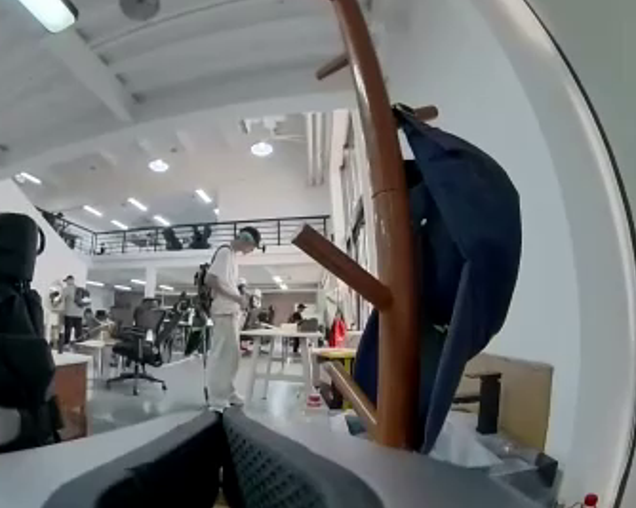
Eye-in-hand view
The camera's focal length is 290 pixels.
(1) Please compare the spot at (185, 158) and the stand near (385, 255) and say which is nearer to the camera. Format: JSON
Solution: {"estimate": "stand near (385, 255)"}
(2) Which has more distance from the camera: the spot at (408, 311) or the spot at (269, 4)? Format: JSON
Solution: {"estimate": "spot at (269, 4)"}
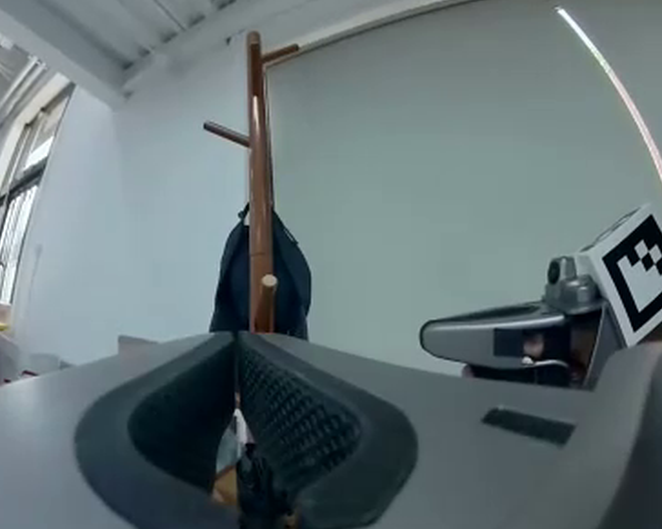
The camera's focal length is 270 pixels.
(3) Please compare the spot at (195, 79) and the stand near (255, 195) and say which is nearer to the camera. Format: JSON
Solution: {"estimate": "stand near (255, 195)"}
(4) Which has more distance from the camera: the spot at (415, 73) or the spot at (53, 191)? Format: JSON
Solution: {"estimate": "spot at (53, 191)"}
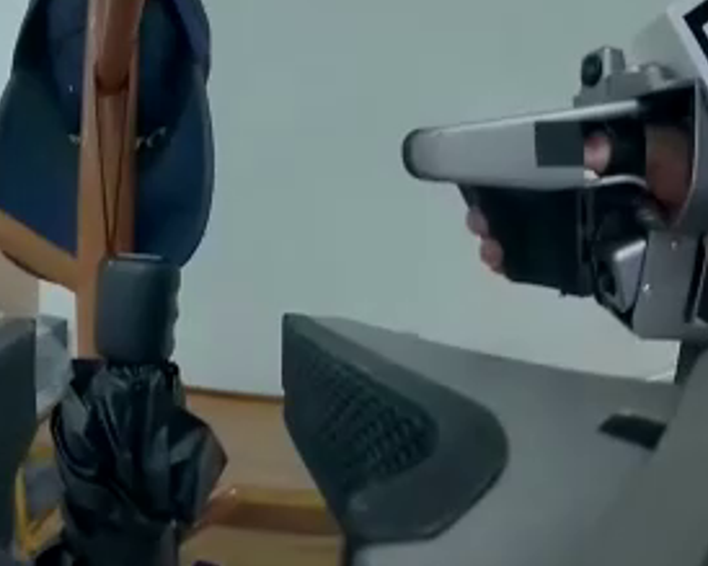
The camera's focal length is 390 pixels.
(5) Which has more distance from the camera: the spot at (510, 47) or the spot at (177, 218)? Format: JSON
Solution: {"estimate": "spot at (510, 47)"}
